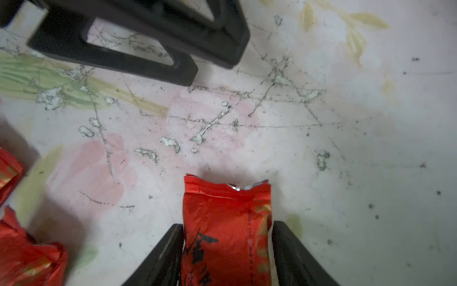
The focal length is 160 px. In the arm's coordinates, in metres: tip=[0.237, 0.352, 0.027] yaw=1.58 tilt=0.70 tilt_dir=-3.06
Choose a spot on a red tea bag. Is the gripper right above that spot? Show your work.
Red tea bag: pixel (226, 213)
Where the gripper would land: (227, 231)
Offset right in the picture: about 0.001 m
Offset up in the picture: about 0.012 m
Picture right, in the arm's axes = (cos(yaw), sin(yaw)) = (cos(1.58), sin(1.58)) = (-0.009, 1.000)
Picture up, in the arm's axes = (-sin(yaw), cos(yaw)) = (-1.000, -0.009)
Move = offset right * picture right + offset up * picture up = 0.001 * (-0.009, 1.000) + 0.012 * (-1.000, -0.009) = (-0.012, 0.001) m
Target = tip + move = (0.237, 0.352) + (-0.012, 0.001) = (0.225, 0.353) m
Distance to move = sqrt((-0.012)^2 + 0.001^2) = 0.012 m
Lined up (within 0.02 m)? 0.012 < 0.02, so yes
